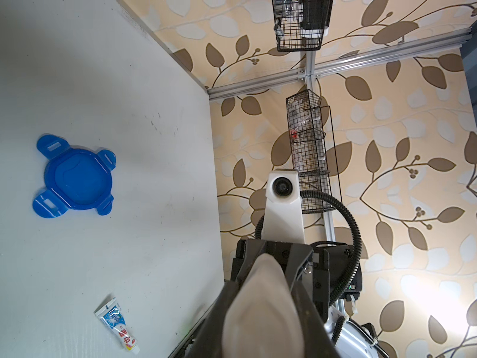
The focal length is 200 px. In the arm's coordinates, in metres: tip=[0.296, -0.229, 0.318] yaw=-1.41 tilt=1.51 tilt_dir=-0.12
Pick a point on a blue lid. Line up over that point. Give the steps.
Blue lid: at (74, 176)
Spot straight below the gripper: left of the image
Gap right in the image ≈ 0.028 m
Gap up in the image ≈ 0.176 m
Image right, in the arm's axes = (cos(yaw), sin(yaw)) = (cos(-1.41), sin(-1.41)) = (0.160, -0.987)
Image up, in the arm's axes = (-sin(yaw), cos(yaw)) = (0.987, 0.160)
Move = gap right × image right + gap up × image up = 0.028 × (0.160, -0.987) + 0.176 × (0.987, 0.160) = (0.178, 0.001) m
Goal = tip + move = (0.296, -0.229) + (0.178, 0.001) = (0.474, -0.228) m
Length of the move = √(0.178² + 0.001²) = 0.178 m
Already lined up (within 0.02 m)? 0.178 ≥ 0.02, so no
